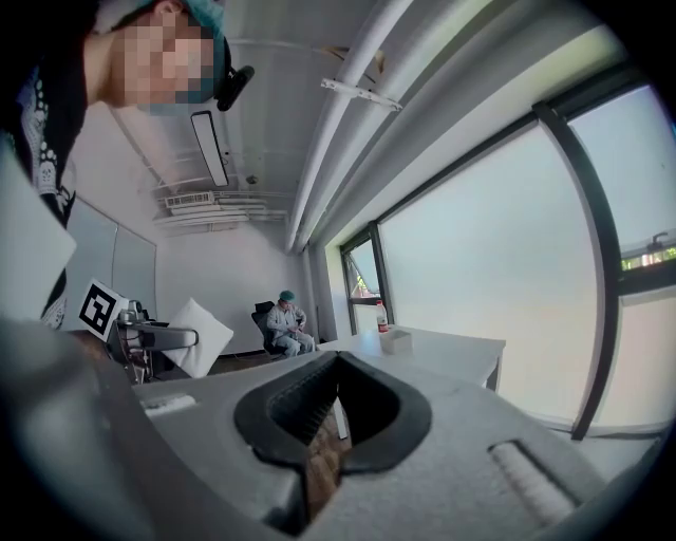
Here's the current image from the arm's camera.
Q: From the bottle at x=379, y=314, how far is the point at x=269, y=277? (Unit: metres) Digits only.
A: 2.61
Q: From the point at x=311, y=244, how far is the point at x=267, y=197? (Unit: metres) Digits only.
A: 1.35
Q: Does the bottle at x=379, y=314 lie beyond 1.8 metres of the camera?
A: No
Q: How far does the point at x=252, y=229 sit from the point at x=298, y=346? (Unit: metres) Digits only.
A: 2.46
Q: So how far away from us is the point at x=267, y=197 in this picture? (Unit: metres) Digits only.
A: 2.87
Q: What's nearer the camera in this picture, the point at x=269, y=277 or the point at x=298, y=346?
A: point at x=298, y=346
